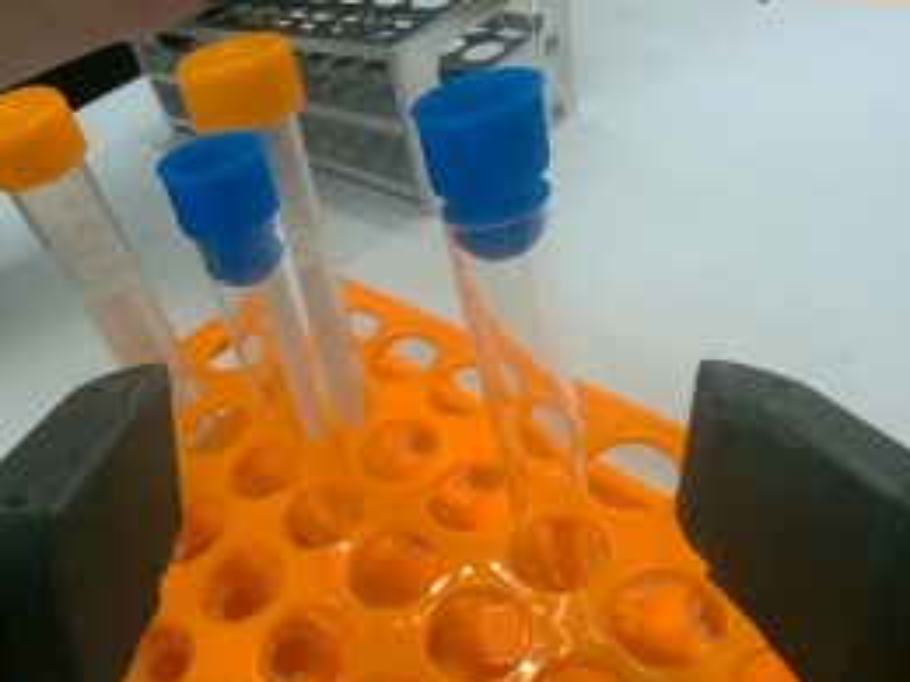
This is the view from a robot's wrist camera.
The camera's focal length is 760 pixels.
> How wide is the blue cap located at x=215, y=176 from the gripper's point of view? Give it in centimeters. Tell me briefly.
Something like 1.4 centimetres.
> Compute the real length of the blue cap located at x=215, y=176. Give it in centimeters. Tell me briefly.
About 2.3 centimetres.
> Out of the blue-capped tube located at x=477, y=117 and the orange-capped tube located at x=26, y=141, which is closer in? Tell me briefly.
the blue-capped tube
